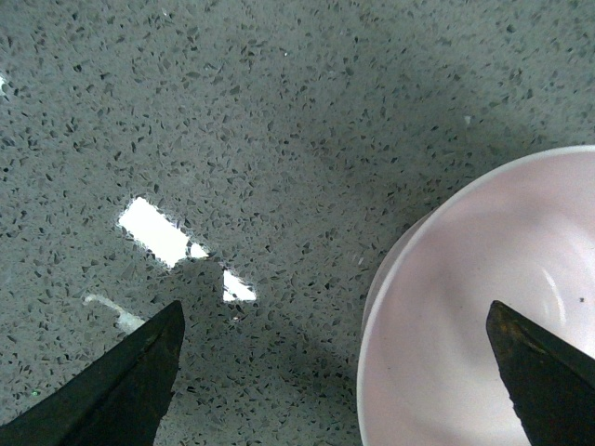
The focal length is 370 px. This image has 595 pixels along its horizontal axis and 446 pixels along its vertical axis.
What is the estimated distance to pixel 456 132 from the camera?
0.13 m

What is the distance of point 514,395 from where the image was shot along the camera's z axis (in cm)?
8.9

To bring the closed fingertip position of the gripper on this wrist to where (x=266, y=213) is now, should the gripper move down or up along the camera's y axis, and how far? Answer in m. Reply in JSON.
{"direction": "up", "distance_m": 0.027}

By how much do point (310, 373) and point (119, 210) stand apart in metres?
0.09

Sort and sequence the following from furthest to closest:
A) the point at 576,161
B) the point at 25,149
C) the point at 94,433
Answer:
the point at 25,149
the point at 576,161
the point at 94,433

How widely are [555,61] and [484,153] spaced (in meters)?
0.04

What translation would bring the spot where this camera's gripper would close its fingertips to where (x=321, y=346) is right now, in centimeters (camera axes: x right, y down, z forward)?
(0.0, 2.0, 3.2)

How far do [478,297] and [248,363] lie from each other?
0.283ft

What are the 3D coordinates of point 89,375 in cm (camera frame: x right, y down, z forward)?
(-4.0, 2.9, 7.1)

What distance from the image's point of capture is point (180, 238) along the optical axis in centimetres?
12.7

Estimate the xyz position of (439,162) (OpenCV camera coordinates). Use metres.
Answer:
(0.050, -0.023, 0.132)

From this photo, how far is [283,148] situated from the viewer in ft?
0.42

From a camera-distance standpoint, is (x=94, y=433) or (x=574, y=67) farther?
(x=574, y=67)

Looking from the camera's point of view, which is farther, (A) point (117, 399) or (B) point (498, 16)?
(B) point (498, 16)

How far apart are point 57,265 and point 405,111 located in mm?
132

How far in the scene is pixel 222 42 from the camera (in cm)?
12.5

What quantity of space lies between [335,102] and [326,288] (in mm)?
65

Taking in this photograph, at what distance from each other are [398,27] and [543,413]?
123mm

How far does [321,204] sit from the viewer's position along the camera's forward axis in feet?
0.43

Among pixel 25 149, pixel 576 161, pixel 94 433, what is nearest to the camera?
pixel 94 433

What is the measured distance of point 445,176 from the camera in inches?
5.20

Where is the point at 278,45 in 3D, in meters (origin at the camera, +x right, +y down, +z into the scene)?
(-0.007, -0.063, 0.126)

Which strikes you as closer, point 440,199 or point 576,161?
point 576,161

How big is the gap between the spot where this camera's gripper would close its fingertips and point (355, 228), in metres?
0.04

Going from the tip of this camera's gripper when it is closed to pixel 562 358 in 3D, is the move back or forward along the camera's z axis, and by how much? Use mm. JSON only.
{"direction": "back", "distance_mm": 25}

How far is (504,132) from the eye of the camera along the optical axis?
0.13 meters

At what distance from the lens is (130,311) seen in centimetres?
12.7
